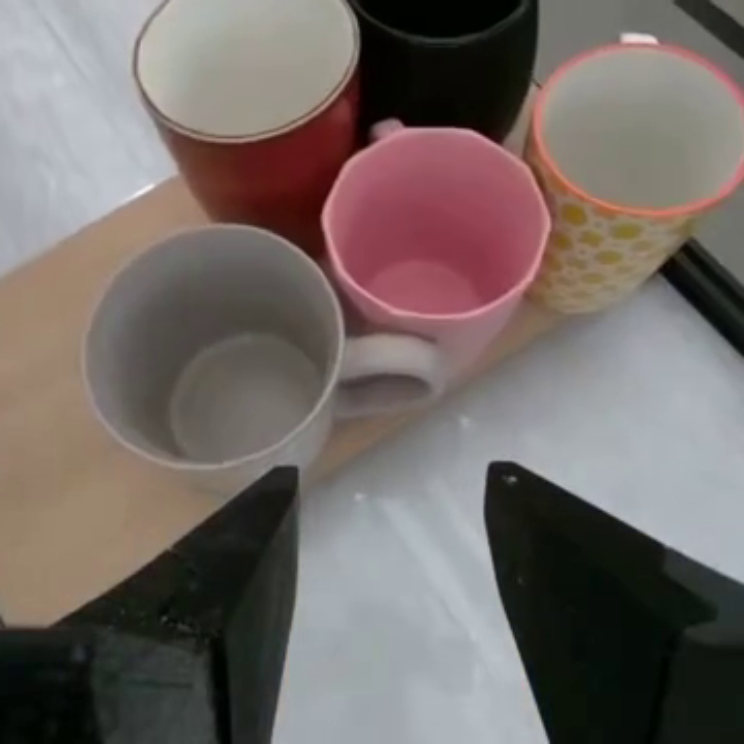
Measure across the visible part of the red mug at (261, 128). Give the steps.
True size ≈ 7.7 cm
Edges: (160, 128), (354, 128)
Size in the image = 354 - 160 = 194 px
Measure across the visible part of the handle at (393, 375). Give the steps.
True size ≈ 4.0 cm
Edges: (339, 375), (443, 375)
Size in the image = 443 - 339 = 104 px
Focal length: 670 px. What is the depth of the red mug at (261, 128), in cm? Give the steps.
Depth = focal length × true size / size in the image = 670 × 7.7 / 194 = 26.6 cm
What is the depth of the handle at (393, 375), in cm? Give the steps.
Depth = focal length × true size / size in the image = 670 × 4.0 / 104 = 25.8 cm
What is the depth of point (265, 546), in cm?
7.5
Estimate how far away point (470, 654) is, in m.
0.334
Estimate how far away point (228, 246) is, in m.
0.265
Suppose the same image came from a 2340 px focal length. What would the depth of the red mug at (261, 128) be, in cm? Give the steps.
Depth = focal length × true size / size in the image = 2340 × 7.7 / 194 = 92.9 cm
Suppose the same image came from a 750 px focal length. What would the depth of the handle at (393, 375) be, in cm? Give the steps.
Depth = focal length × true size / size in the image = 750 × 4.0 / 104 = 28.8 cm
